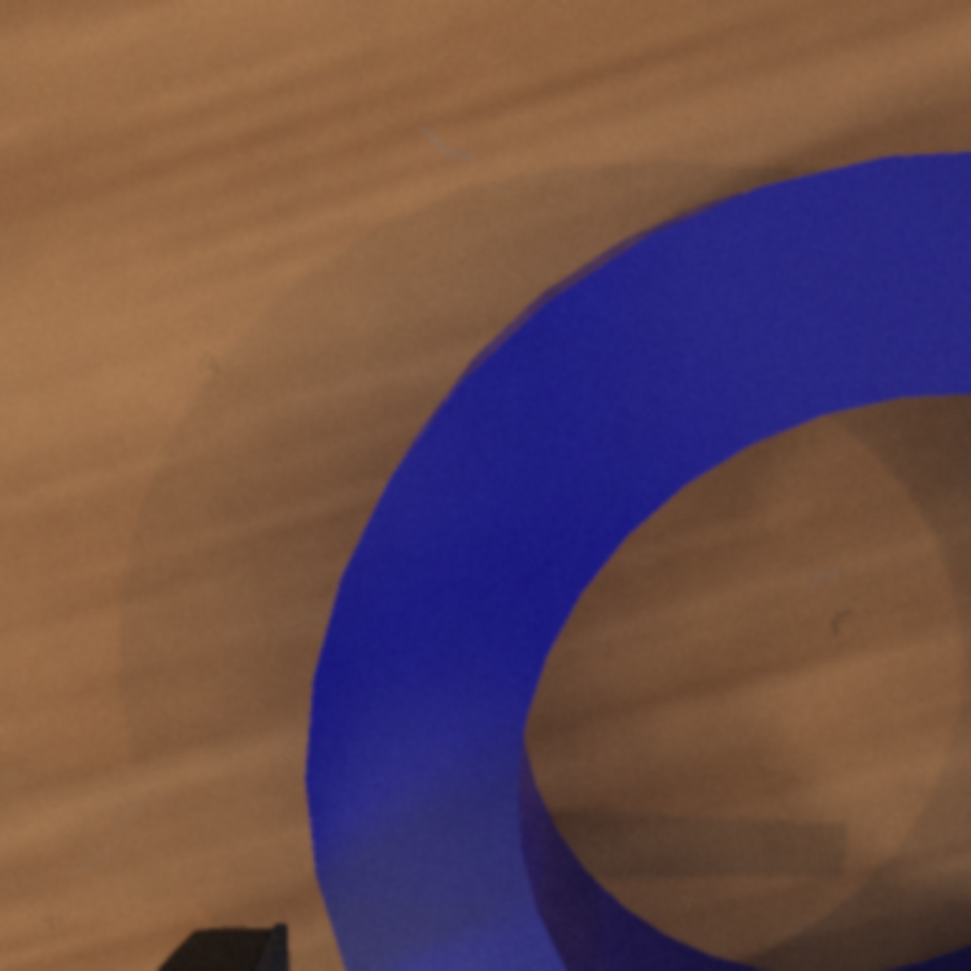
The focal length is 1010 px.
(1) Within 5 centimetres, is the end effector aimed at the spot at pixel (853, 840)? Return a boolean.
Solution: true
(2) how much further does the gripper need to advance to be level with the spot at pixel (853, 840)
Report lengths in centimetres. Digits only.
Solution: 2.0
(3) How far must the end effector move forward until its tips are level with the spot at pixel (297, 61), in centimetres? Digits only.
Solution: 1.6
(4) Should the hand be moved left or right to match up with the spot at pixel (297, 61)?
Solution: left
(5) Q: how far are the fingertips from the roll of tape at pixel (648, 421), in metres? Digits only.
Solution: 0.056
